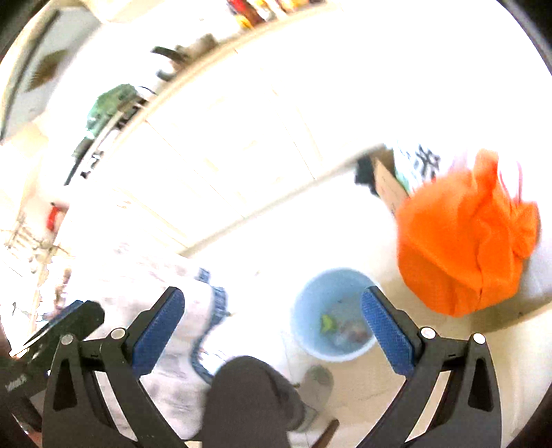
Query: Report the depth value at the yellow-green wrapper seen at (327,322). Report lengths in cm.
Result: 65.9 centimeters
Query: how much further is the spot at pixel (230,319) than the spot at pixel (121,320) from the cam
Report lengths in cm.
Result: 69.5 centimeters
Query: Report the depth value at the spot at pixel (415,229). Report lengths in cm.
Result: 37.9 centimeters
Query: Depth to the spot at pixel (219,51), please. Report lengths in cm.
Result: 50.3 centimeters
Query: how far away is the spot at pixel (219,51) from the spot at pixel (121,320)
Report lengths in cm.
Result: 75.1 centimeters
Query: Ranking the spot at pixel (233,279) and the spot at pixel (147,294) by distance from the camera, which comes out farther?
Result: the spot at pixel (233,279)
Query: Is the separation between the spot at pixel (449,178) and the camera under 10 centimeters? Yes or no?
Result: no
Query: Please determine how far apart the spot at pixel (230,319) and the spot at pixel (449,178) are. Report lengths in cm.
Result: 96.9 centimeters
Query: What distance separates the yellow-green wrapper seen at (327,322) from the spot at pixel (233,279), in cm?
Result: 53.0 centimeters
